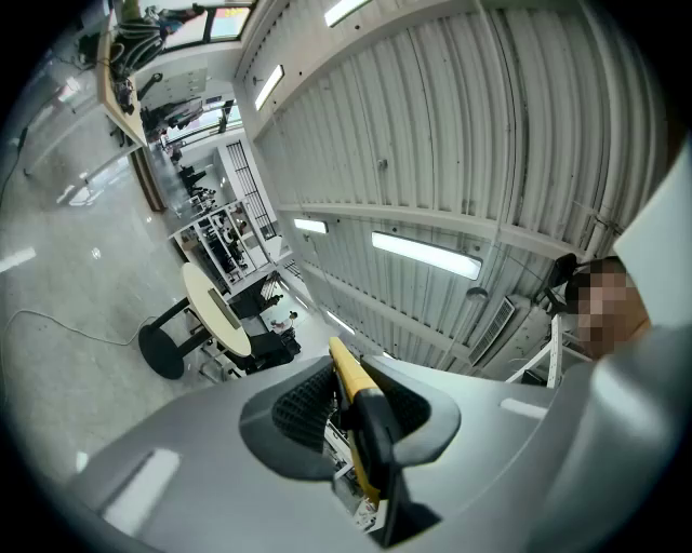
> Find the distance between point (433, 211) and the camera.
59.1 in
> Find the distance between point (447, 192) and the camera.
52.3 in
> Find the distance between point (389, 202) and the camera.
74.9 in
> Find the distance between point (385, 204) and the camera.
76.9 in
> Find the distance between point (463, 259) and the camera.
47.8 in
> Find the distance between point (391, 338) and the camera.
151.1 in
